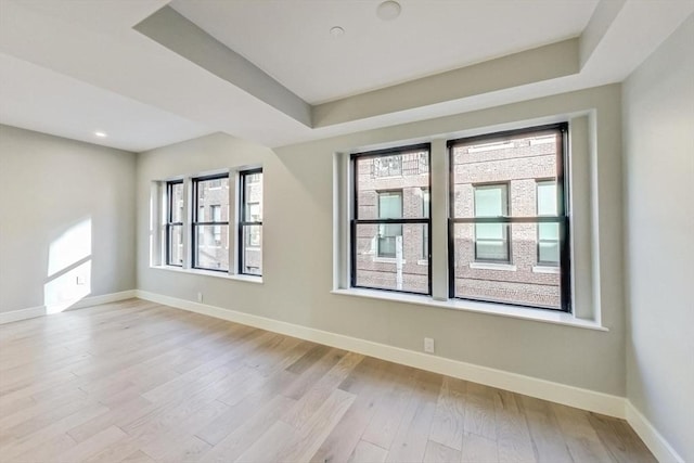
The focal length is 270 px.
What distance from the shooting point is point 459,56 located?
2062mm

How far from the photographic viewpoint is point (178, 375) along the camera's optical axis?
8.15 feet

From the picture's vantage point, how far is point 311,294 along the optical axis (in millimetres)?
3256

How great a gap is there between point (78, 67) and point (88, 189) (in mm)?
3832

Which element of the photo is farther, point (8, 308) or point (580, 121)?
point (8, 308)

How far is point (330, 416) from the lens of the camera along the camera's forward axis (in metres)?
1.96

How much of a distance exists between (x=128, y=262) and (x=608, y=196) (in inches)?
268

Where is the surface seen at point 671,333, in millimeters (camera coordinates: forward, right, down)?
(1515, 1801, 565)

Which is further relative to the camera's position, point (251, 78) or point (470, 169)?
point (470, 169)

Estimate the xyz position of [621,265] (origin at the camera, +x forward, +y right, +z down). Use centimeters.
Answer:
(195, 196, 24)

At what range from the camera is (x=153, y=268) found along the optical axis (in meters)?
4.89

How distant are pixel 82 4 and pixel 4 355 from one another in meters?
3.60

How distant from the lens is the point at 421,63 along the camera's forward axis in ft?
7.06

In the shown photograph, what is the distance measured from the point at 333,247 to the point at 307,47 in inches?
75.3

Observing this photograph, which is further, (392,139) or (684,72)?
(392,139)

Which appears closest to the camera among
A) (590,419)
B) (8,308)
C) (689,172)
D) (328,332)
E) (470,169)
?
(689,172)

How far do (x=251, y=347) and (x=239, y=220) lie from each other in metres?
1.86

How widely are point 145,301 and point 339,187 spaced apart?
4.24 meters

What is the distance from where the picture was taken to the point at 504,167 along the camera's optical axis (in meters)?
2.50

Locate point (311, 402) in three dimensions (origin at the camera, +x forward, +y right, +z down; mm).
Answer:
(2115, -273, 1327)

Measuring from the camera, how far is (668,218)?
153 cm

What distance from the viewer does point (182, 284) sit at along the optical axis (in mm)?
4461

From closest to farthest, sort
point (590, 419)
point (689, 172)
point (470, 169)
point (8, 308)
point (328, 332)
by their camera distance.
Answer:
point (689, 172), point (590, 419), point (470, 169), point (328, 332), point (8, 308)
